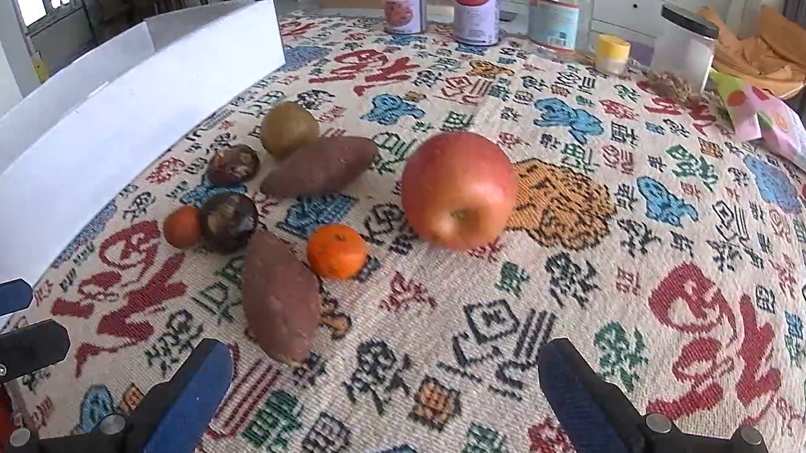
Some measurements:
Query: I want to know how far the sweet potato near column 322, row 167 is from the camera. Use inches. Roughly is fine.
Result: The sweet potato near column 322, row 167 sits about 10in away.
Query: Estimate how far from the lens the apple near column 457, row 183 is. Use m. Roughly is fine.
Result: 0.19m.
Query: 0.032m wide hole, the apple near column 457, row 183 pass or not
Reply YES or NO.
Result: NO
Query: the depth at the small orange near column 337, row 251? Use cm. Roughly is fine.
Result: Maybe 21cm.
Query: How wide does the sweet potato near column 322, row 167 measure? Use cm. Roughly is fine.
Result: Roughly 4cm.
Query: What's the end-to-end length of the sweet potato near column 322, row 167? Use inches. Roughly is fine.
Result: Roughly 3in.
